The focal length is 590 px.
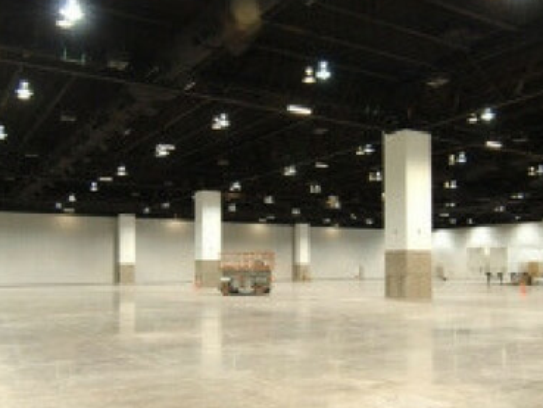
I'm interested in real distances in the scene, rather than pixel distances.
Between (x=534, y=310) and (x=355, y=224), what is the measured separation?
176ft

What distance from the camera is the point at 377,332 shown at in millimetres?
13716

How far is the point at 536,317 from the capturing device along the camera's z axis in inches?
680

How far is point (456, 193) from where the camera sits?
45.8 m

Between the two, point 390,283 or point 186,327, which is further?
point 390,283

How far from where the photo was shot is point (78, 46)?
17489mm

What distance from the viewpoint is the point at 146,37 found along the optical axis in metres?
18.1

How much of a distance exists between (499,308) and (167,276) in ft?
152

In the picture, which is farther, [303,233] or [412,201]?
[303,233]

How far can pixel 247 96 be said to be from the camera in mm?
20470

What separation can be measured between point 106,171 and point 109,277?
25.1m

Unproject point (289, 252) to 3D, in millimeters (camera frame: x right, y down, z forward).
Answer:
(2185, 5845, 70481)

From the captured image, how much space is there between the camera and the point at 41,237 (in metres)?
57.8

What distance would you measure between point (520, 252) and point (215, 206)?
2411cm

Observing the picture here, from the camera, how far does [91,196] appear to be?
5063 cm

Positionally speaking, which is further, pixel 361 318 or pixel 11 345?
pixel 361 318

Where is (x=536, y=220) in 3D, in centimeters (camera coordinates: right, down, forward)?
(2971, 178, 6411)

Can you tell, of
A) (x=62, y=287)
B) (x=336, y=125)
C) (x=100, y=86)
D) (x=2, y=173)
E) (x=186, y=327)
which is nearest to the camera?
(x=186, y=327)

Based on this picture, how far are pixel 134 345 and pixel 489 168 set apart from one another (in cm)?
2810

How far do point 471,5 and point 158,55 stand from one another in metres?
8.99

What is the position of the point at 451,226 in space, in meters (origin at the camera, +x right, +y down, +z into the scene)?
(22.88, 2.81, 73.66)

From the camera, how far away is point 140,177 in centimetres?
3992

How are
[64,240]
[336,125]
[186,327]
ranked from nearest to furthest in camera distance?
[186,327], [336,125], [64,240]
